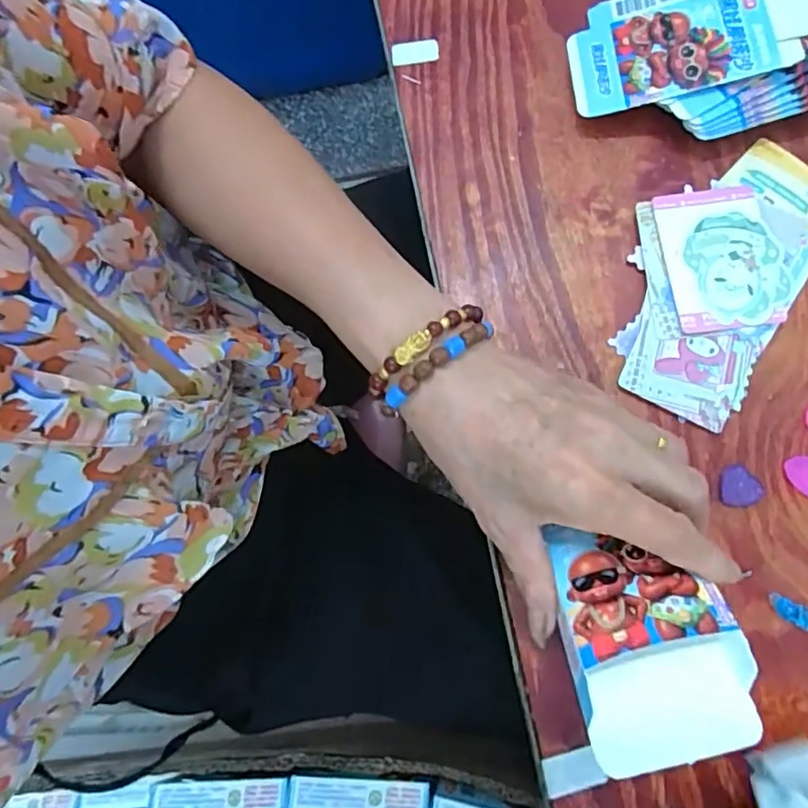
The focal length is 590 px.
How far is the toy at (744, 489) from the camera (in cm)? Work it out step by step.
Opposite edges: (718, 487), (763, 487)
True span: about 2.5 cm
Span in the image = 763 - 718 = 45 px
Distance = focal length * true span / span in the image = 590 * 2.5 / 45 = 32.8 cm
